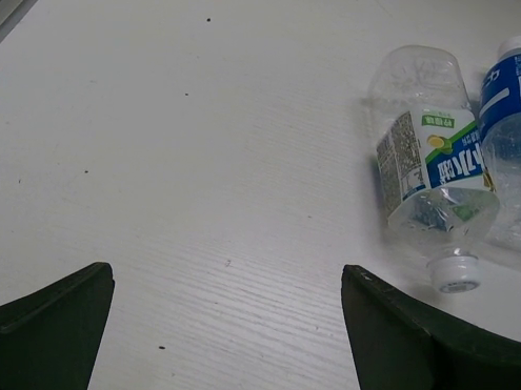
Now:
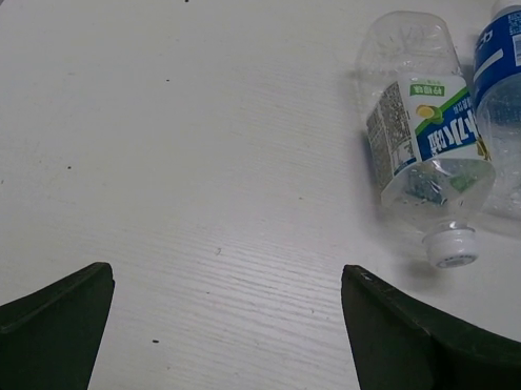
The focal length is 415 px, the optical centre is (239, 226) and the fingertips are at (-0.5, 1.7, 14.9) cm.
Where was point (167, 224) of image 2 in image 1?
[179, 233]
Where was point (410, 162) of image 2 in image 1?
[420, 189]
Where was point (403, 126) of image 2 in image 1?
[414, 154]
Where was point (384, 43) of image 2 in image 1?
[397, 74]
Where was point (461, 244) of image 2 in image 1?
[464, 270]
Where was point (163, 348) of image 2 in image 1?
[169, 355]
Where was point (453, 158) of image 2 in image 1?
[460, 187]
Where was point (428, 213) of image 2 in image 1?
[433, 239]
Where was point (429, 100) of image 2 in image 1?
[440, 131]
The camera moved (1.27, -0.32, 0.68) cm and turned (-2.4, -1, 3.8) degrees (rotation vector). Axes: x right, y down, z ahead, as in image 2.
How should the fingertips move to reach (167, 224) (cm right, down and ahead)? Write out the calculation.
Match in image 1: (179, 233)
Lens distortion: small
With the camera's turn undone = (179, 233) rotated by (2.4, 1, -3.8) degrees = (186, 219)
Disparity in x = 186 - 167 = 19 px
Pixels from centre = 186 - 239 = -53 px
Depth = (focal length * move right - pixels from centre * move ahead) / disparity = (415 * 1.27 - (-53) * 0.68) / 19 = (527.05 - (-36.04)) / 19 = 563.09 / 19 = 29.6 cm
Right of the camera = (x - centre x) * depth / focal length = (167 - 239) * 29.6 / 415 = -5.1 cm
Down from the camera = (y - centre y) * depth / focal length = (224 - 226) * 29.6 / 415 = -0.1 cm
Offset = (right, down, depth) - fingertips = (-5.1, -0.1, 29.6) - (-0.5, 1.7, 14.9) = (-4.6, -1.8, 14.7) cm
If I closed now, would that point be between the fingertips? no
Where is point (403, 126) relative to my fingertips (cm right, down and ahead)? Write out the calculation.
Match in image 1: (414, 154)
Lens distortion: small
With the camera's turn undone = (414, 154) rotated by (2.4, 1, -3.8) degrees = (418, 123)
Disparity in x = 418 - 403 = 15 px
Pixels from centre = 418 - 239 = 179 px
Depth = (focal length * move right - pixels from centre * move ahead) / disparity = (415 * 1.27 - 179 * 0.68) / 15 = (527.05 - 121.72) / 15 = 405.33 / 15 = 27.0 cm
Right of the camera ≈ 10.8 cm
Down from the camera ≈ -6.6 cm
Offset = (right, down, depth) - fingertips = (10.8, -6.6, 27.0) - (-0.5, 1.7, 14.9) = (11.3, -8.3, 12.1) cm
If I closed now, would that point be between the fingertips? no
